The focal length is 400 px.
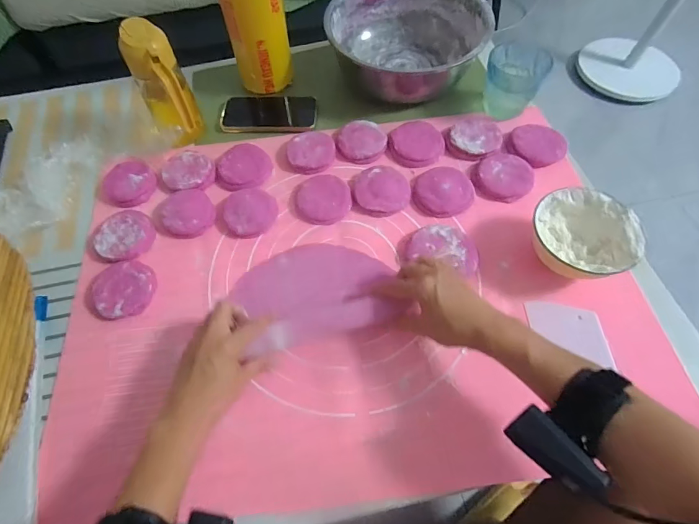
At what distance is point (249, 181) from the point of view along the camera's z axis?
1.893ft

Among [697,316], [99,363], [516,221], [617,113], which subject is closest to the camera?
[99,363]

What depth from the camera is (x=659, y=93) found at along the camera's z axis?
125.3 cm

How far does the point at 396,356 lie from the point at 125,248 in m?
0.384

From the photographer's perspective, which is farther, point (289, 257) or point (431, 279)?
point (289, 257)

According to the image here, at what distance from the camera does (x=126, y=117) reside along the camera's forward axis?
65.8cm

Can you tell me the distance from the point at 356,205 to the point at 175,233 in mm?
257

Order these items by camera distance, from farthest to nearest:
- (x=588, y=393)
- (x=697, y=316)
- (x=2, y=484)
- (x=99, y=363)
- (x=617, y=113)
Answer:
1. (x=617, y=113)
2. (x=697, y=316)
3. (x=99, y=363)
4. (x=2, y=484)
5. (x=588, y=393)

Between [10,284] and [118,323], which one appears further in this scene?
[118,323]

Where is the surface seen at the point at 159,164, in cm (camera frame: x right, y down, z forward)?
(-29.6, -15.2, 58.8)

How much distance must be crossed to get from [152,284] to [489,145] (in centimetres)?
51.4

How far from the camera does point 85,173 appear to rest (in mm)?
590

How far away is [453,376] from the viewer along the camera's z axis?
0.466 metres

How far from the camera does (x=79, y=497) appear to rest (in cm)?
39.3

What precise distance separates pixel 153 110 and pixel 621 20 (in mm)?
2009

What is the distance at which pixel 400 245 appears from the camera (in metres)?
0.540

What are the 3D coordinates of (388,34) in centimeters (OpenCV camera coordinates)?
(7.1, -43.0, 73.5)

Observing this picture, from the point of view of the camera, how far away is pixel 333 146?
597 millimetres

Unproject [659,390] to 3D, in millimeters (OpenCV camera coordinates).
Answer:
(351, 145, 495)

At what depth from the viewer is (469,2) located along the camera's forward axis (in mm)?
654

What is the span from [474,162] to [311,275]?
29.6 cm

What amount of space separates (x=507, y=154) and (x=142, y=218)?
53.3 centimetres

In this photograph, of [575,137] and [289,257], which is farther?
[575,137]
